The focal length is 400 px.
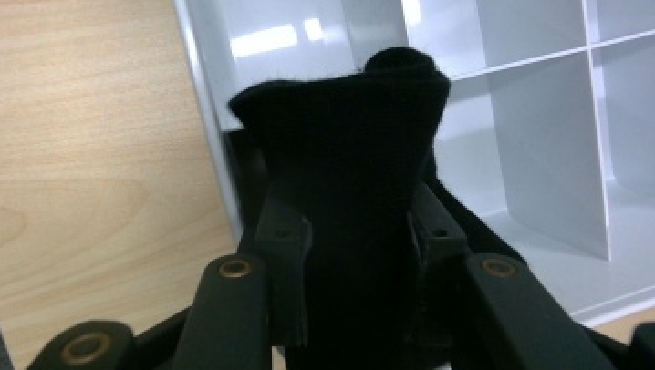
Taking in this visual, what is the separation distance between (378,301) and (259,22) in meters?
0.121

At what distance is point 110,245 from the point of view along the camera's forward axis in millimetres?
159

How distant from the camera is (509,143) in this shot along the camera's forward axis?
7.16 inches

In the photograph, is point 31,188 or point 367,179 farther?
point 31,188

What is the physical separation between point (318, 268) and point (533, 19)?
0.130 meters

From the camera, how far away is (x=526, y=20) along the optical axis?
0.154 m

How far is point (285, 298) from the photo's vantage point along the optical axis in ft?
0.255

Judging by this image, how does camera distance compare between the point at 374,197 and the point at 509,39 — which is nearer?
the point at 374,197

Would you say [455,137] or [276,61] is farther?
[455,137]

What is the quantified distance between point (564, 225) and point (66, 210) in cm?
20.0

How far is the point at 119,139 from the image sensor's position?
0.505 ft

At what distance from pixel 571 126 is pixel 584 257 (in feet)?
0.162

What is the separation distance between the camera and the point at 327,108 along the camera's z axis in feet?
0.234

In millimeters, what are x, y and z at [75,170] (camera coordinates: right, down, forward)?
(-101, -6, 152)

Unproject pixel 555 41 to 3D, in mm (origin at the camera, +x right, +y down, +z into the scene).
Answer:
(81, -51, 143)

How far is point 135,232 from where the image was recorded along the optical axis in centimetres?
16.1

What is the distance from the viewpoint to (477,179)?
0.191 metres
